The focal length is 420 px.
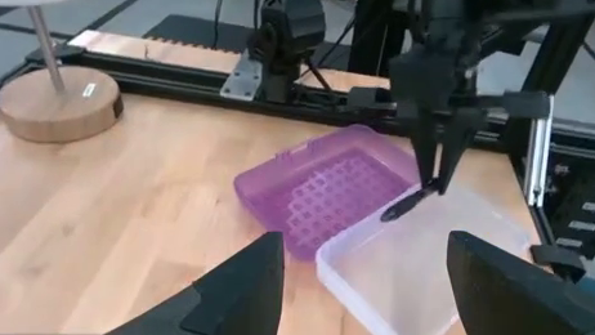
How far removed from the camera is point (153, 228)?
44.8 centimetres

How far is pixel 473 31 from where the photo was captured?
0.344 metres

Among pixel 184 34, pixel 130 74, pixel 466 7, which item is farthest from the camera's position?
pixel 184 34

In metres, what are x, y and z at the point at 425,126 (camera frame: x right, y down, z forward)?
(0.120, -0.038, 0.383)

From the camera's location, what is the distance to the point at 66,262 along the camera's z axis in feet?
1.344

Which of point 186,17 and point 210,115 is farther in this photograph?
point 186,17

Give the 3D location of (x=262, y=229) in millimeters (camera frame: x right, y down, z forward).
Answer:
(-38, 68, 458)

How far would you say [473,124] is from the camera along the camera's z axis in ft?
1.172

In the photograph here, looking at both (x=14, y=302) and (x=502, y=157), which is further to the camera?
(x=502, y=157)

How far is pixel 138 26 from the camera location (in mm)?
2880

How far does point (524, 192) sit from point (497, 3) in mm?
307

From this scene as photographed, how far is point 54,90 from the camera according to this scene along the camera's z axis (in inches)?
22.53

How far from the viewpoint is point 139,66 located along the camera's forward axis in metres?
0.674

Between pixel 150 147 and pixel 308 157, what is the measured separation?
0.204 metres

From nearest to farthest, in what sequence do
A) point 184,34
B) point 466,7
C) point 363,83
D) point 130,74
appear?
point 466,7, point 130,74, point 363,83, point 184,34

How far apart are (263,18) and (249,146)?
168 mm

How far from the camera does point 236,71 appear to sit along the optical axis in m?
0.665

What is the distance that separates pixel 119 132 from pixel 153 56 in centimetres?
21.3

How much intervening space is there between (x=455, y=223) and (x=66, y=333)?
0.407 m

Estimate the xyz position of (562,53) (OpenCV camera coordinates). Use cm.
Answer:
(33.5, -14.5, 50.3)

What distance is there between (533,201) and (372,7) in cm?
56.9

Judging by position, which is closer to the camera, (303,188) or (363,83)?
(303,188)

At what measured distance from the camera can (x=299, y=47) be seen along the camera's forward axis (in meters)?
0.566
